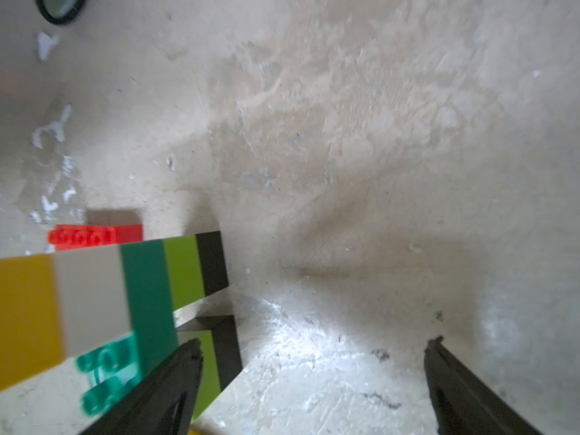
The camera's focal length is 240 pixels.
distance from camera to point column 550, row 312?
8.9cm
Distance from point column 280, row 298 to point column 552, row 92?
14.6cm
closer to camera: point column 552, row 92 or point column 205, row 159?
point column 552, row 92
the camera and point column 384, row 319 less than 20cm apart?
yes
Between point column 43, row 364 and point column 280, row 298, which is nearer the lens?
point column 43, row 364
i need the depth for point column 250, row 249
14.4cm
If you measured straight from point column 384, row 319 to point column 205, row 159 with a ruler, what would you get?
13.1cm
